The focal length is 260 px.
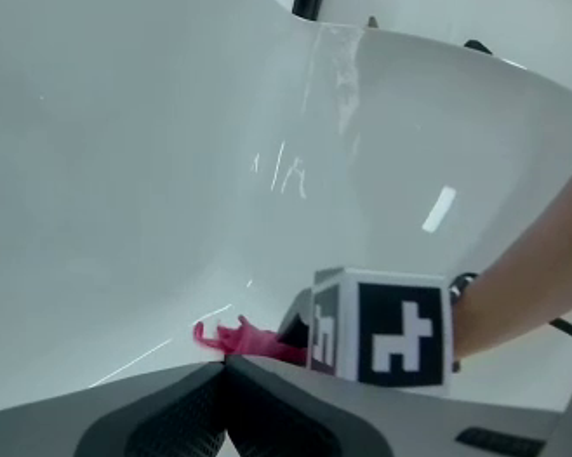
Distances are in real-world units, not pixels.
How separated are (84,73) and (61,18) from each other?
45 mm

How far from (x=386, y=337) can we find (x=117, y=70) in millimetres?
256

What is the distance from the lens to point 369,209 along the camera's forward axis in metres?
0.36

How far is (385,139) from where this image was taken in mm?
354

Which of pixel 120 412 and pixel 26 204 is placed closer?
pixel 120 412

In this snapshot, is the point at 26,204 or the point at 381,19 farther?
the point at 381,19

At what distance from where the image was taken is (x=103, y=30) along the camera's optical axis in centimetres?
14.1

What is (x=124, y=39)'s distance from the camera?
0.16 m

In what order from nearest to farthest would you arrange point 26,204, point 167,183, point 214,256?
point 26,204 < point 167,183 < point 214,256

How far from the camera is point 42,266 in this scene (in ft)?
0.48

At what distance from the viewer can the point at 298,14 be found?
100.3 centimetres

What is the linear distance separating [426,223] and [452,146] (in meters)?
0.10

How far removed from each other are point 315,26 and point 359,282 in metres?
0.42

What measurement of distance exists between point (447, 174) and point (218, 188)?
0.961 feet

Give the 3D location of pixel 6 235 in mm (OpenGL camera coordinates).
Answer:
(-193, -4, -119)

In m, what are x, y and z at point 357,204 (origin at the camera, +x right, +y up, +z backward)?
(0.098, 0.033, -0.367)

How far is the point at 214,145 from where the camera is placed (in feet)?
0.92

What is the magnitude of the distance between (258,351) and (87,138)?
23.7 centimetres

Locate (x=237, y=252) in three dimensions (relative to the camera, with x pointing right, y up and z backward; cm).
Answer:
(-6.6, -3.4, -35.5)

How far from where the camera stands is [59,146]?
0.14m

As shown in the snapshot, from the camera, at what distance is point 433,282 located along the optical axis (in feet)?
0.41

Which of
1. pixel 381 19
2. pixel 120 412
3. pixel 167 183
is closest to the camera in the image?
pixel 120 412

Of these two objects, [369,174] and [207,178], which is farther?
[369,174]
